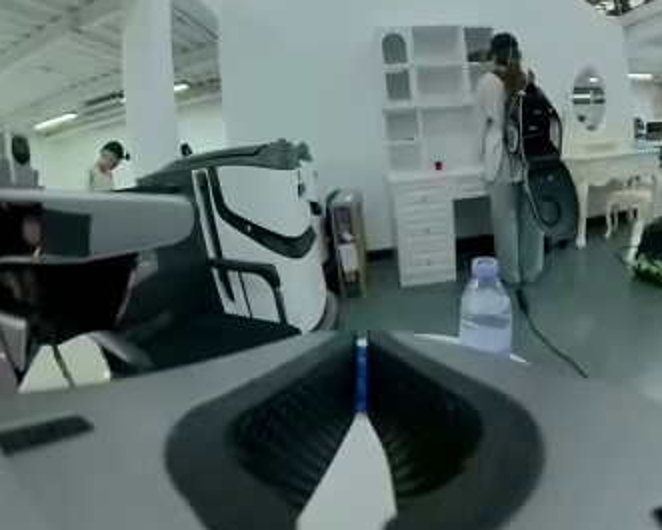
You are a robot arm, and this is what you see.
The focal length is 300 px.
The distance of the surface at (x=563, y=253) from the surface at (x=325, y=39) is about 2.6 m.
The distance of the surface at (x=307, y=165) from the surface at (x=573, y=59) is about 2.6 m.
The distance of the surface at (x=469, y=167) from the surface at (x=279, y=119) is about 1.6 m.
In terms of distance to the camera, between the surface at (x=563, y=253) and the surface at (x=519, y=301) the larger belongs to the surface at (x=563, y=253).
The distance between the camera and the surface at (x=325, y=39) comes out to 1.9 m.
